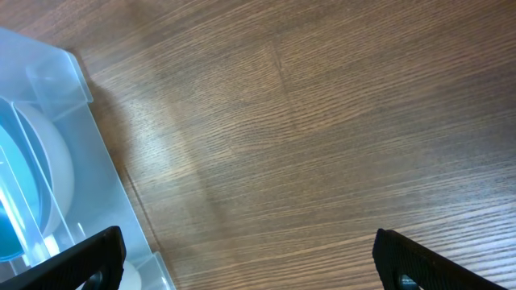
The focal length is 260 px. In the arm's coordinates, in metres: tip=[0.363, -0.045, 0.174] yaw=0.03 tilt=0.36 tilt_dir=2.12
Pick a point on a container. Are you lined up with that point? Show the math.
Container: pixel (42, 79)
Where the gripper would land: (289, 157)
Gap right in the picture ≈ -0.246 m
Gap up in the picture ≈ 0.080 m
Picture right, in the arm's axes = (cos(yaw), sin(yaw)) = (cos(0.03), sin(0.03)) = (1.000, 0.030)
Picture up, in the arm's axes = (-sin(yaw), cos(yaw)) = (-0.030, 1.000)
Move = gap right × picture right + gap up × picture up = -0.246 × (1.000, 0.030) + 0.080 × (-0.030, 1.000) = (-0.248, 0.073) m
Target = tip + move = (0.363, -0.045) + (-0.248, 0.073) = (0.115, 0.028) m
Distance to move = √((-0.248)² + 0.073²) = 0.259 m
Lined up (within 0.02 m)? 0.259 ≥ 0.02, so no
